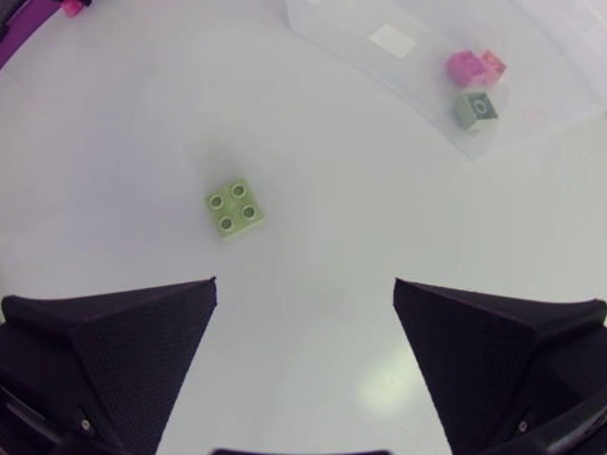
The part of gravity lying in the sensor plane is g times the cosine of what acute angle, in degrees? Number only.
80

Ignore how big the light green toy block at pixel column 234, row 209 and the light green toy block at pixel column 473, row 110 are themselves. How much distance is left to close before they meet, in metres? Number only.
0.186

